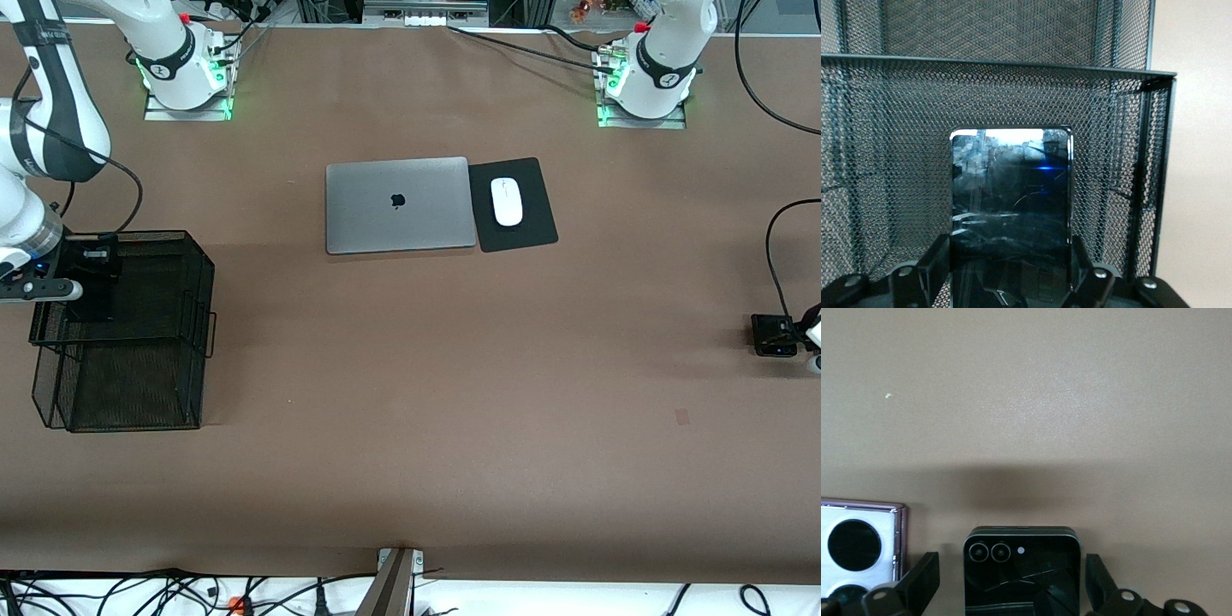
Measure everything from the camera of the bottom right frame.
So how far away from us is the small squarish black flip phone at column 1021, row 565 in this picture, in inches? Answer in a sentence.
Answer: Looking through the camera, the small squarish black flip phone at column 1021, row 565 is about 5.9 in away.
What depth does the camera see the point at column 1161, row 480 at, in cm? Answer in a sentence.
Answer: The distance from the camera to the point at column 1161, row 480 is 15.9 cm.
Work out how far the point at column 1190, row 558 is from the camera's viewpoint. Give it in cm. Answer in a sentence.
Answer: From the viewpoint of this photo, the point at column 1190, row 558 is 16.3 cm away.
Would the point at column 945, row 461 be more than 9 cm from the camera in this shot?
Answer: Yes
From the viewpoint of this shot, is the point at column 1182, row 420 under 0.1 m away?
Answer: No
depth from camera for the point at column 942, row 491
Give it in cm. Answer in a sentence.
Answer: The point at column 942, row 491 lies at roughly 16.1 cm from the camera.
